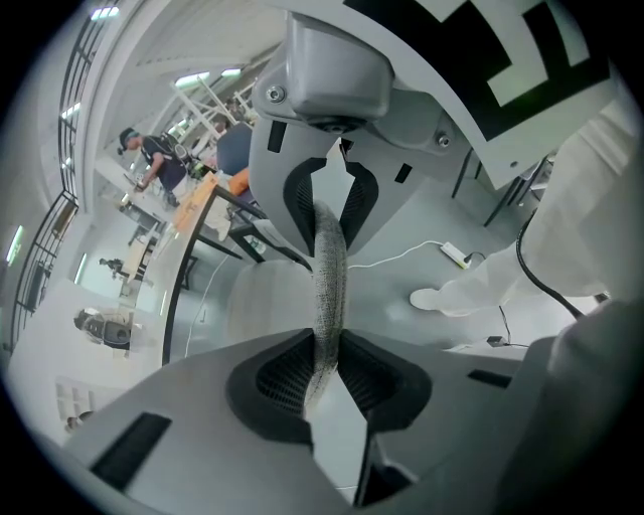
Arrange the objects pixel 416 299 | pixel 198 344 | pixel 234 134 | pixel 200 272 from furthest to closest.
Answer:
pixel 200 272, pixel 198 344, pixel 234 134, pixel 416 299

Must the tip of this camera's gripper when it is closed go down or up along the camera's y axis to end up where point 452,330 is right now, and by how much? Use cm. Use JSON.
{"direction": "down", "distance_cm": 33.2}

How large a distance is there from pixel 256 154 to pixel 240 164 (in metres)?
1.24

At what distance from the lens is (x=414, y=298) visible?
70.8 centimetres

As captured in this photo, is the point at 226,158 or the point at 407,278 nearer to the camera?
the point at 407,278

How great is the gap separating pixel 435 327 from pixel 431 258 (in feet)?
1.26

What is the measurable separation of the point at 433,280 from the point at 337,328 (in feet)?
2.90

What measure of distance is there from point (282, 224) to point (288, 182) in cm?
3.2

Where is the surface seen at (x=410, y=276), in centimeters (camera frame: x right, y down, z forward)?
(47.5, 11.7, 78.0)

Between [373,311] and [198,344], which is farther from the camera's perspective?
[198,344]

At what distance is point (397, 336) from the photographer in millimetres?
678

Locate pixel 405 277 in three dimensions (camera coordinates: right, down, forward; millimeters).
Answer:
(448, 123, 789)

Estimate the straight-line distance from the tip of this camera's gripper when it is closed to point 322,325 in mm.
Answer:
39

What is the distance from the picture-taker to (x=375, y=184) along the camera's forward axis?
93 millimetres

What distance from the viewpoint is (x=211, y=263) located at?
160.2cm

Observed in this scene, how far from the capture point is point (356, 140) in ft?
0.23

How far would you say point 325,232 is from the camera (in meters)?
0.11

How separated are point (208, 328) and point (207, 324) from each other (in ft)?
0.16

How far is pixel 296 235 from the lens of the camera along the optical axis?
0.12m

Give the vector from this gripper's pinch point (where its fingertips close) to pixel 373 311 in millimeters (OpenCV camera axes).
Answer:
(257, 251, 664)

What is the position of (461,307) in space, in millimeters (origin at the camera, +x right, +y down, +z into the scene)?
(574, 220, 494)

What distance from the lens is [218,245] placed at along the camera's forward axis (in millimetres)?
1110

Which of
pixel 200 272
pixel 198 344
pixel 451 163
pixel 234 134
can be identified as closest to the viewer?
pixel 451 163

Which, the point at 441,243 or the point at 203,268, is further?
the point at 203,268

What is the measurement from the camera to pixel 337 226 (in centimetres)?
11.7

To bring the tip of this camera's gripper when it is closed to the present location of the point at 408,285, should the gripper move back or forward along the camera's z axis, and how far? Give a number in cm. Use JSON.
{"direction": "forward", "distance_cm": 65.7}

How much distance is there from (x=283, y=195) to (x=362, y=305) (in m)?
0.81
